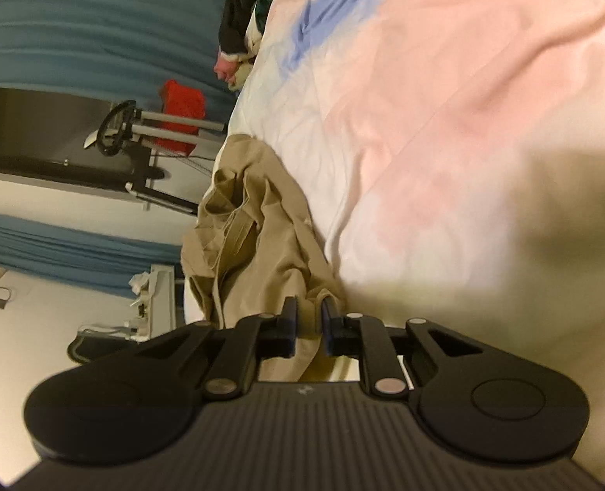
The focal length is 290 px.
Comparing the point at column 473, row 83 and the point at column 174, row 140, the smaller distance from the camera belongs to the point at column 473, row 83.
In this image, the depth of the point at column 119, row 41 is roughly 995 mm.
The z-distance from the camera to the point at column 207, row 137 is 1108 mm.
